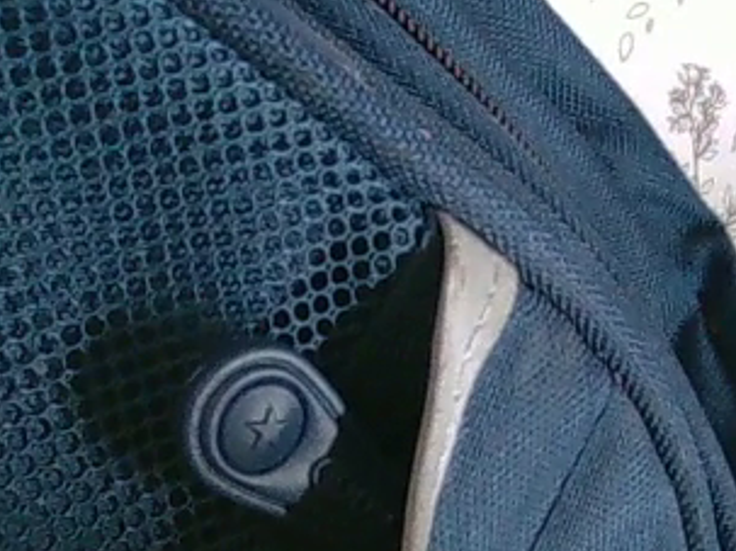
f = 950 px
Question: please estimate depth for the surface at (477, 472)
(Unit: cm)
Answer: 10.2

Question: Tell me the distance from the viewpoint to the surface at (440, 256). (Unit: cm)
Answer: 10.3

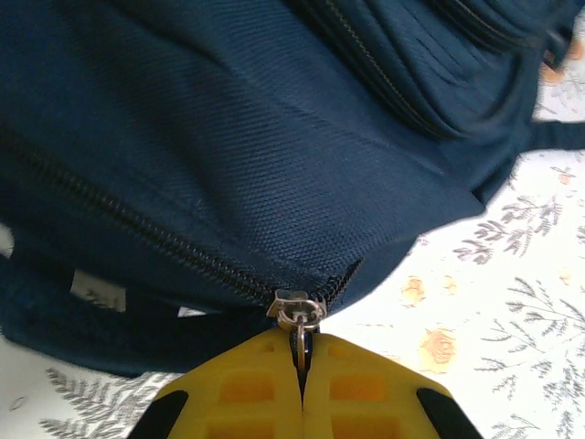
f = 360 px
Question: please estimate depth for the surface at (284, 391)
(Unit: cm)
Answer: 6.4

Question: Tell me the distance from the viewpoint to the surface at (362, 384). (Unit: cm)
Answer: 7.1

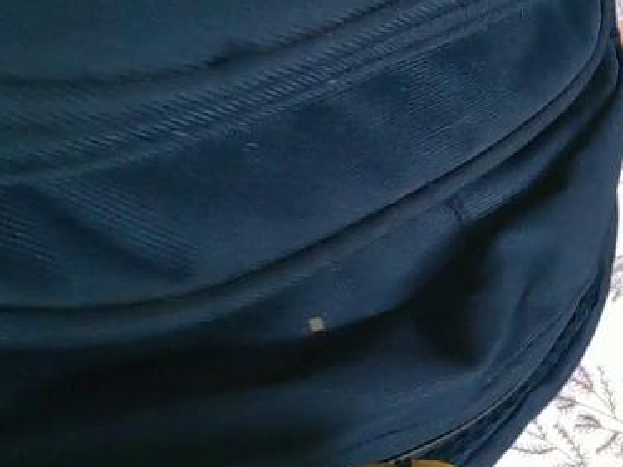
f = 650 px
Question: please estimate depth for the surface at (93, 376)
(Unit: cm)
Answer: 14.2

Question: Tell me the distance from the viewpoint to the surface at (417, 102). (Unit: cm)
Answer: 14.8

